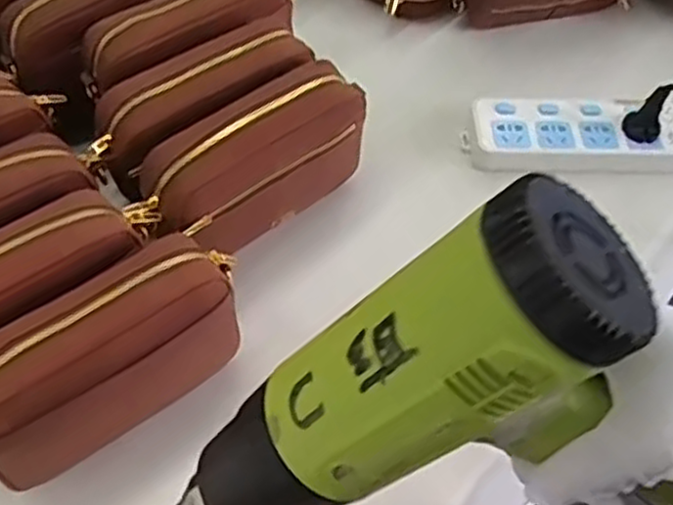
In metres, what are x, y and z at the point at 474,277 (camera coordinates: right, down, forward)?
(0.046, 0.008, 0.253)

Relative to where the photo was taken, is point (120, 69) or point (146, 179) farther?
point (120, 69)

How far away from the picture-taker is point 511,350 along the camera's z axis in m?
0.249

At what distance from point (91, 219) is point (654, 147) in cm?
50.0

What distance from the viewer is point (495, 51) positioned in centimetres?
75.5

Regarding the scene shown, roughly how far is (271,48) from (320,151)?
92 mm

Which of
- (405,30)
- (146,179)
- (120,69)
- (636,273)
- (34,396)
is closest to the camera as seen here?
(636,273)

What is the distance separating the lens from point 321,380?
304 millimetres

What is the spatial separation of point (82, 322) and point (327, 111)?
25.6 centimetres

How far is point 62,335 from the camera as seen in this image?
0.456m

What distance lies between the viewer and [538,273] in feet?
0.780

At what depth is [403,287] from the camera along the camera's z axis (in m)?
0.279

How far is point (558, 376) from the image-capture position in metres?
0.251

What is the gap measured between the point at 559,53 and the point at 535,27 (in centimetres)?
3.6

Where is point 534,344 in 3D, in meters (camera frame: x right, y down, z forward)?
(0.064, 0.030, 0.246)

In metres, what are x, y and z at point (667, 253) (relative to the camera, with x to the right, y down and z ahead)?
(0.287, 0.001, 0.664)

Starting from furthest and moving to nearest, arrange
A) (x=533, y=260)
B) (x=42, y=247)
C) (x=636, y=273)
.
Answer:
(x=42, y=247) → (x=636, y=273) → (x=533, y=260)

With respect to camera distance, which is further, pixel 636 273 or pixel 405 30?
pixel 405 30

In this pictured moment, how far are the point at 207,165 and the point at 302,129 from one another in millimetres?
88

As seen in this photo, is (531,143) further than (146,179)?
Yes

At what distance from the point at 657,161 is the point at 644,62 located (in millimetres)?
168

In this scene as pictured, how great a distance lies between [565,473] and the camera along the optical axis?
0.305m

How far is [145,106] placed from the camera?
0.580m
